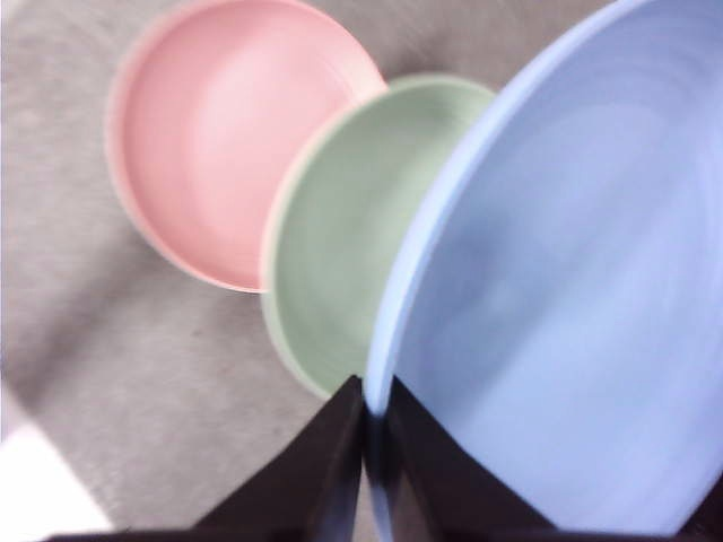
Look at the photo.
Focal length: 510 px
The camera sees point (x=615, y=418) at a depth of 213 millimetres.
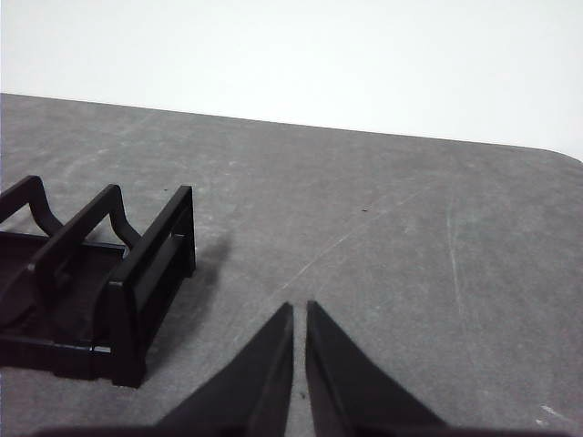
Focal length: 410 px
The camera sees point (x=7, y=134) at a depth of 558 millimetres.
